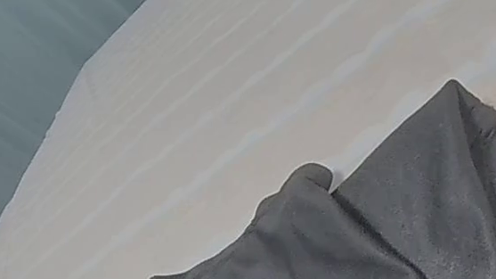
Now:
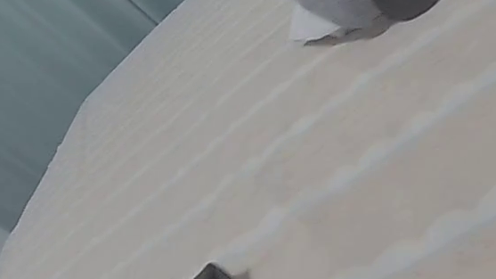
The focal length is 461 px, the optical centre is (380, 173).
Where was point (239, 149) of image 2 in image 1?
[388, 3]
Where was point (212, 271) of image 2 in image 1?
[457, 86]
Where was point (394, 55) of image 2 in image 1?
out of view
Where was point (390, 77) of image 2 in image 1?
out of view
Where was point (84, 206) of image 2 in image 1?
[115, 142]
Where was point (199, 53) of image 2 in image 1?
out of view
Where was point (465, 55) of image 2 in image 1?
out of view
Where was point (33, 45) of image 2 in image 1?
[27, 14]
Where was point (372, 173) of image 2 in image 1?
out of view
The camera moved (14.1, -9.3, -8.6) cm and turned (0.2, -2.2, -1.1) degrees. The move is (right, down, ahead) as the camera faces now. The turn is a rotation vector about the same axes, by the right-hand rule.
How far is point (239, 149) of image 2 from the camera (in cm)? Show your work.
In image 1: (388, 3)
Lens distortion: too large to triangulate
Depth ≈ 38.9 cm
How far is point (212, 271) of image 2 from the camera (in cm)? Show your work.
In image 1: (457, 86)
Lens distortion: too large to triangulate
Depth ≈ 26.8 cm
